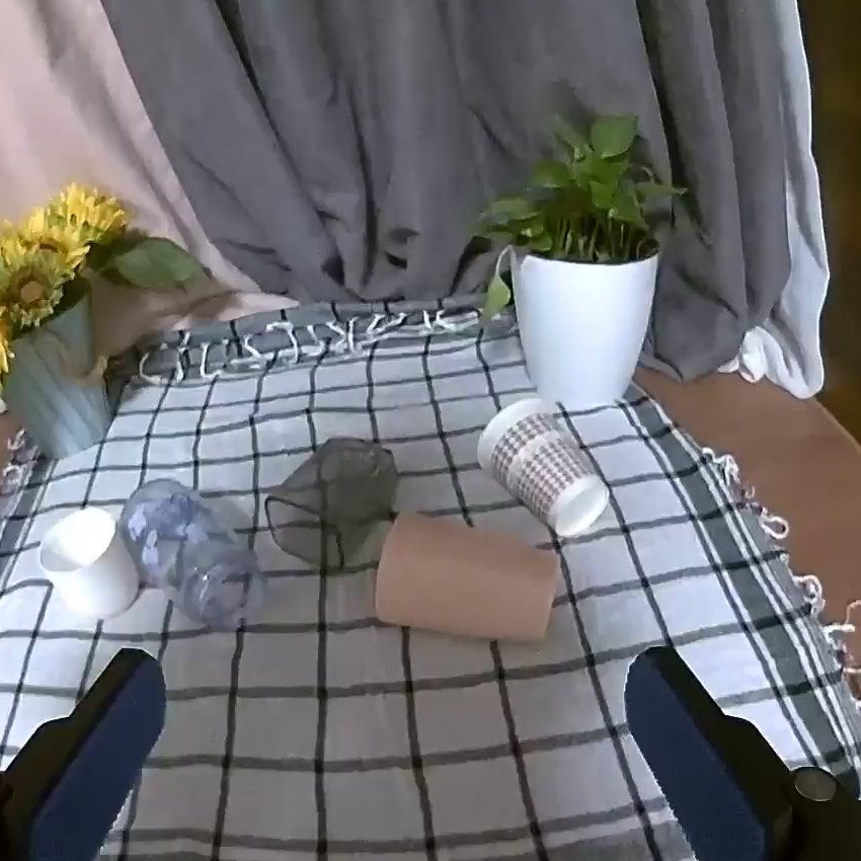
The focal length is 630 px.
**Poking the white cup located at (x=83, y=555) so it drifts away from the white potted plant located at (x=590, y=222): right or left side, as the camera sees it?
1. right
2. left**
1

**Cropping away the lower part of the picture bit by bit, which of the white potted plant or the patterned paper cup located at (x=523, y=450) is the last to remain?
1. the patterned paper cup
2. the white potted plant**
2

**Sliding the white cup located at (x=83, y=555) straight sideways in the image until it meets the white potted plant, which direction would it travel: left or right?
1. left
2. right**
2

